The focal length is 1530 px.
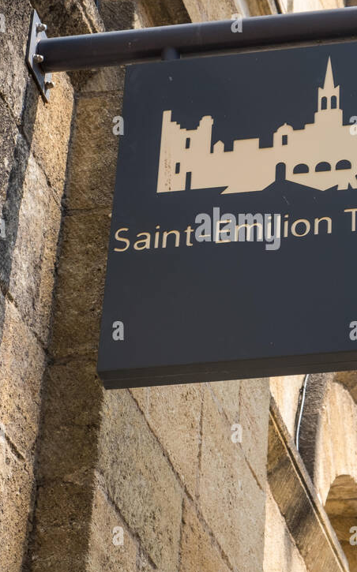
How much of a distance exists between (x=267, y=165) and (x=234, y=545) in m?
1.43

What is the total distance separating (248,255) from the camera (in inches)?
125

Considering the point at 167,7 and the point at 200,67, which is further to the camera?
the point at 167,7

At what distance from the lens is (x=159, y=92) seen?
352 centimetres

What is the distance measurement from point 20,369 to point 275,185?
689 millimetres

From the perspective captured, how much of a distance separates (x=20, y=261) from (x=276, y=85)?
70 centimetres

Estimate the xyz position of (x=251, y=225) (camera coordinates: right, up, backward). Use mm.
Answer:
(153, 128, -3214)

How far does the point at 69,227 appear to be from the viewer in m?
3.72

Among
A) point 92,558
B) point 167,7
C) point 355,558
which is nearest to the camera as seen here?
point 92,558

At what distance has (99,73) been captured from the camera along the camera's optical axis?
3941mm

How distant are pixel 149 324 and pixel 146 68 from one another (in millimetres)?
718

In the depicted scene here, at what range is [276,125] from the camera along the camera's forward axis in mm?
3365

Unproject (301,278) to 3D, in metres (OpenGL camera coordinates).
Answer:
(0.25, 0.02, -3.11)

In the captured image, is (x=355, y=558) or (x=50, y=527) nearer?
(x=50, y=527)

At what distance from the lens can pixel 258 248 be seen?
3175 millimetres

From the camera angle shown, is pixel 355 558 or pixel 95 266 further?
pixel 355 558

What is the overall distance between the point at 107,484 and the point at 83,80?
3.58 feet

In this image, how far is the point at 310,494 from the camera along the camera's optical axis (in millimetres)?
6007

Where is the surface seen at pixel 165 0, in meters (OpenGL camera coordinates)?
(-0.04, 0.77, -4.13)

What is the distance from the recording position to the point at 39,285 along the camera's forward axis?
3.54 meters

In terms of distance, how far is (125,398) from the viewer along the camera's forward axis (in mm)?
3593

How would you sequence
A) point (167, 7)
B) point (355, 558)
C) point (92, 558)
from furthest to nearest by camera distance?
point (355, 558) > point (167, 7) > point (92, 558)

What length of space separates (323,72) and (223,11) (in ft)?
6.03
